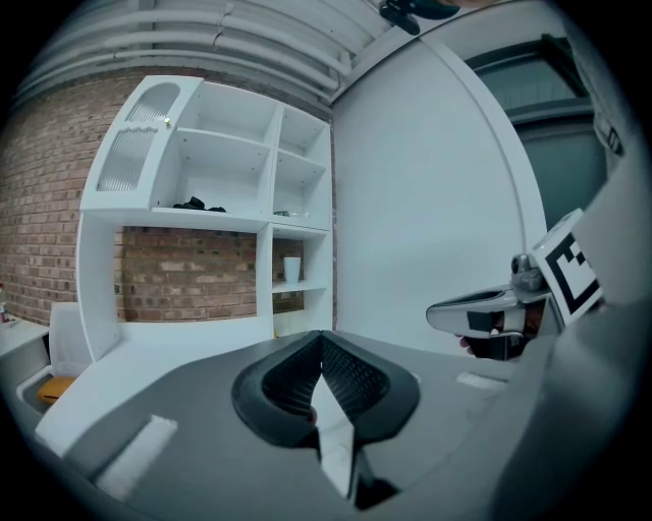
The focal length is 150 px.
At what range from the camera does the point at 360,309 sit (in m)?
0.977

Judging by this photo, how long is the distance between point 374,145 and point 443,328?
1.163 metres

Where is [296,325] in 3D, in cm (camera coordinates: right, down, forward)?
(-15.9, 38.0, 83.0)

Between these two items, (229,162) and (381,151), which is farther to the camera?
(381,151)

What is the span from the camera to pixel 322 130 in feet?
2.462

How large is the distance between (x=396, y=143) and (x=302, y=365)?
44.03 inches

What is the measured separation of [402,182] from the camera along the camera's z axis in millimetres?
755

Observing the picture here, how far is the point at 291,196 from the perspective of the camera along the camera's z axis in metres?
0.856

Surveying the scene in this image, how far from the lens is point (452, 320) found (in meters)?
0.112

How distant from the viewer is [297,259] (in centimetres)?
69.5

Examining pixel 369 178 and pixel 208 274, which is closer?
pixel 208 274

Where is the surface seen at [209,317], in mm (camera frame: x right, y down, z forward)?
(-589, 304, 650)

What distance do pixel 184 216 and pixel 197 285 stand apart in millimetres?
391

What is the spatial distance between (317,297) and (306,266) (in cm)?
19.5

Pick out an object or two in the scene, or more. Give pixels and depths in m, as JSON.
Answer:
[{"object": "light blue cup", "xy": [292, 269], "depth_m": 0.686}]

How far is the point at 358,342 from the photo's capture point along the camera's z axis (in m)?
0.088

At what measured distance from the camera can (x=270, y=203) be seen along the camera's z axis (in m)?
0.546

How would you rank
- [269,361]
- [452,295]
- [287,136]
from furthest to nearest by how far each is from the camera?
[287,136]
[452,295]
[269,361]
